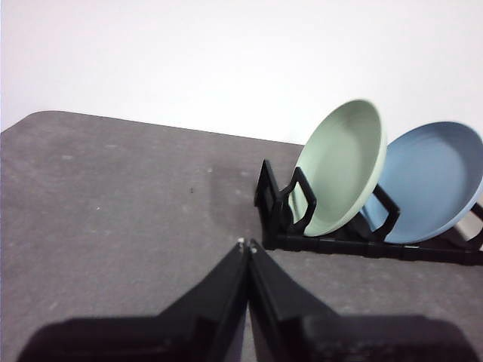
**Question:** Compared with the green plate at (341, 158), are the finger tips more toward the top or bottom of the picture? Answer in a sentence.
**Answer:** The finger tips are closer to the bottom edge than the green plate at (341, 158).

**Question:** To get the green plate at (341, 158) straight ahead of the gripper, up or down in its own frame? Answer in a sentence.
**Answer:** The gripper should go down.

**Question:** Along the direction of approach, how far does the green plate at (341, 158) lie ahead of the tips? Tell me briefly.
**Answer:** 15 inches along the approach axis.

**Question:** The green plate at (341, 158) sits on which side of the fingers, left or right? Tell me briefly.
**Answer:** Right for the green plate at (341, 158).

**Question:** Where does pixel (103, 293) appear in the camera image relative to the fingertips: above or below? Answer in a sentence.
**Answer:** In the camera image, pixel (103, 293) is below the fingertips.

